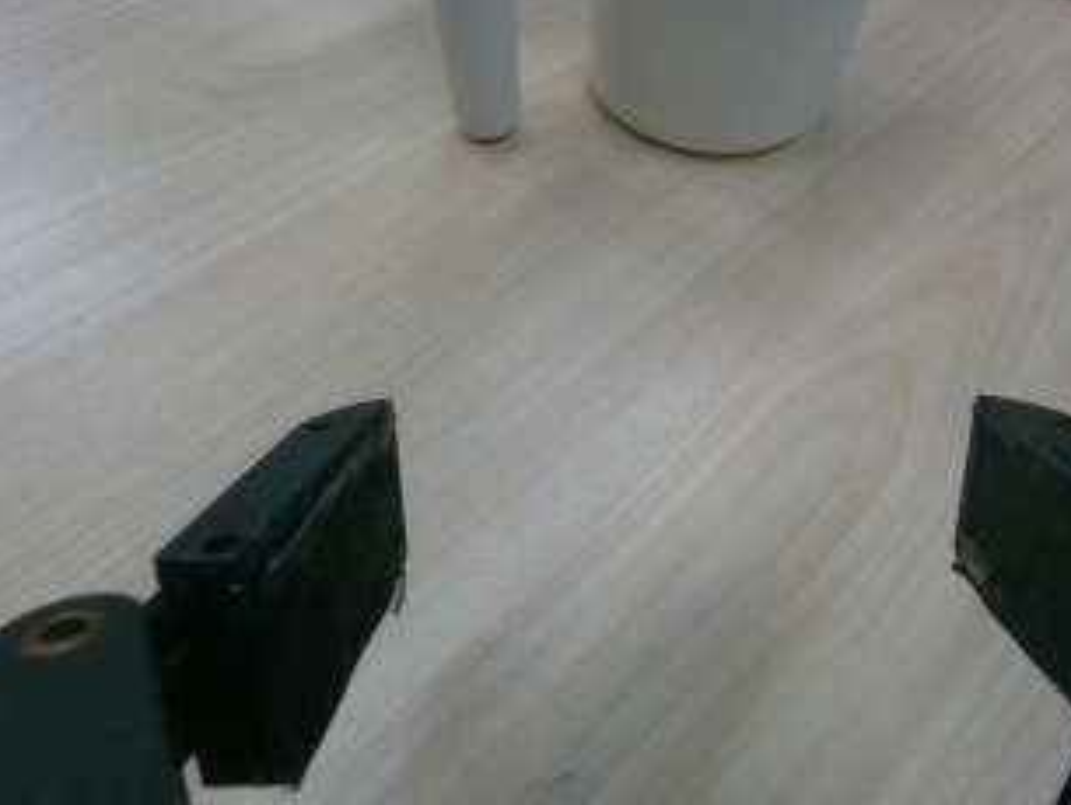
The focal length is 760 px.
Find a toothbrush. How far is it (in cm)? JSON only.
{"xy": [477, 54], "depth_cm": 17.7}
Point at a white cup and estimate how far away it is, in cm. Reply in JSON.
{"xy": [729, 54], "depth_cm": 17.9}
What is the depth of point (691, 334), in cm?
16.8
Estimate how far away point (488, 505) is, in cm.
14.1
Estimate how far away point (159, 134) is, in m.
0.195
